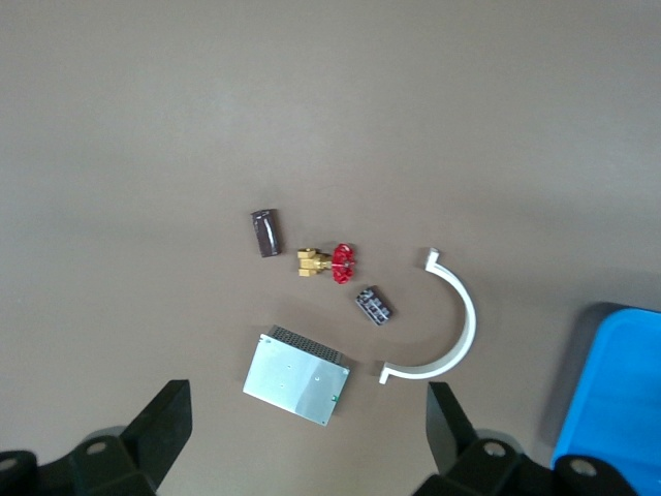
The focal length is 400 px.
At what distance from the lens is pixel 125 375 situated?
0.641 metres

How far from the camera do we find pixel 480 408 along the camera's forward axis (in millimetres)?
564

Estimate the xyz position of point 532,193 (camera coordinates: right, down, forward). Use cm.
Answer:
(24.6, -7.3, 49.3)

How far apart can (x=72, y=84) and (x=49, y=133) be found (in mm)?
81

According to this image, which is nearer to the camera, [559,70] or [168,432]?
[168,432]

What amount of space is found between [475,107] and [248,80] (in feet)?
0.942

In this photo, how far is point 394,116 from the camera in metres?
0.497

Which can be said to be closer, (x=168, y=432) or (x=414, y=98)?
(x=168, y=432)

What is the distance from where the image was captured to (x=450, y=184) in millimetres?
505

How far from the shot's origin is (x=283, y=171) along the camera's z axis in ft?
1.747

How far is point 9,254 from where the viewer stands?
2.045 ft

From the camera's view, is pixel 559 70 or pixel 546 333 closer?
pixel 559 70

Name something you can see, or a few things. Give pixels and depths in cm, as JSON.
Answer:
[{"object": "grey metal box", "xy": [296, 377], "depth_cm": 55.3}]

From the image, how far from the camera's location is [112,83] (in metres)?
0.541

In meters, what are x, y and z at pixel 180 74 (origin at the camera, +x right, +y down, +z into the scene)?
(-0.203, -0.234, 0.525)

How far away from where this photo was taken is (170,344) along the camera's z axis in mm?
616

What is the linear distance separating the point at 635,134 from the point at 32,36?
78.3 centimetres

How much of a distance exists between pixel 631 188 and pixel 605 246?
2.90 inches
